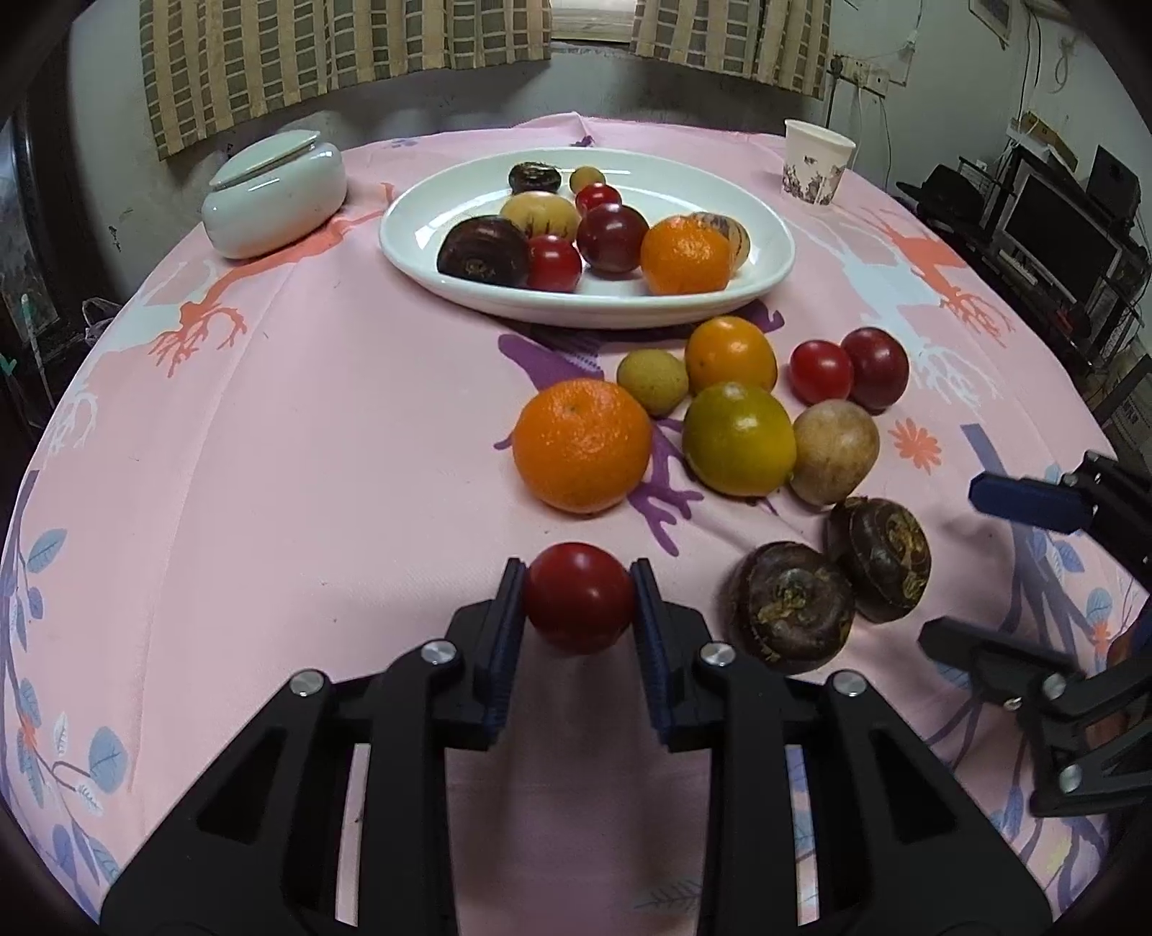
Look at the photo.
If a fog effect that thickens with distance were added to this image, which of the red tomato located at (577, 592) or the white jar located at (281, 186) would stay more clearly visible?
The red tomato.
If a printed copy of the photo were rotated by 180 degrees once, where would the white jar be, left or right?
Right.
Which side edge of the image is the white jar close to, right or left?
Left.
